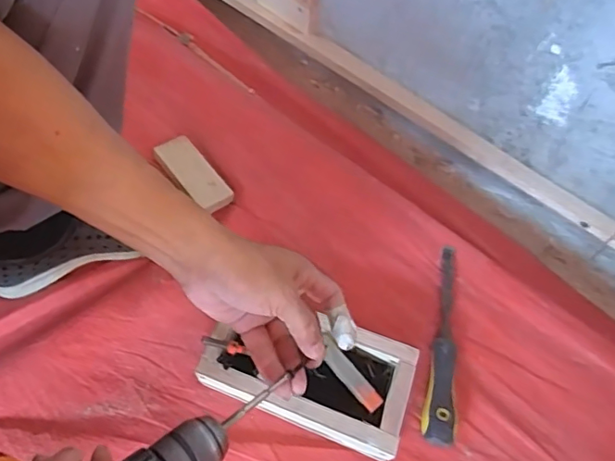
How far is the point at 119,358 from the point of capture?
60.1 centimetres

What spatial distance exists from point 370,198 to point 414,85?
205mm

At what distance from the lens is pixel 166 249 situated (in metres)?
0.42

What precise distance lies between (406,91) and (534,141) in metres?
0.20

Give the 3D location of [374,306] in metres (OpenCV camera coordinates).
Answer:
(0.077, 0.090, 0.654)

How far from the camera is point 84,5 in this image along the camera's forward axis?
424mm

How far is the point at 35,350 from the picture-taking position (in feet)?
1.94

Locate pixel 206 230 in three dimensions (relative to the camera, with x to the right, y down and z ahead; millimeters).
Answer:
(-82, 0, 422)

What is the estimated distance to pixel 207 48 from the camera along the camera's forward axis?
0.90 meters

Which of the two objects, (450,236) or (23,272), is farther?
(450,236)

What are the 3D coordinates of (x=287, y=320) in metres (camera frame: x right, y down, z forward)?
(-0.018, 0.073, 0.439)

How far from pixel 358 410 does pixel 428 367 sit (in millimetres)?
110

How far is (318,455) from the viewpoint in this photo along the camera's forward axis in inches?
22.28

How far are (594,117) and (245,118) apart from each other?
1.445 ft

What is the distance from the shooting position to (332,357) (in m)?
0.57

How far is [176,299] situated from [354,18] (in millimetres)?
495

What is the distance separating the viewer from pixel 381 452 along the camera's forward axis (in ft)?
1.75

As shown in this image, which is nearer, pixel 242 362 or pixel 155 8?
pixel 242 362

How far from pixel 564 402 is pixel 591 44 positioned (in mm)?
378

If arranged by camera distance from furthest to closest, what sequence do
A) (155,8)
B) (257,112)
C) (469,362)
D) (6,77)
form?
1. (155,8)
2. (257,112)
3. (469,362)
4. (6,77)

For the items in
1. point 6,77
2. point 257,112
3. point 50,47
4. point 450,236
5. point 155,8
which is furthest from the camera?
point 155,8

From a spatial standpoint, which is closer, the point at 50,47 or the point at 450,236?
the point at 50,47

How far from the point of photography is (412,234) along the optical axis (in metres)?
0.71
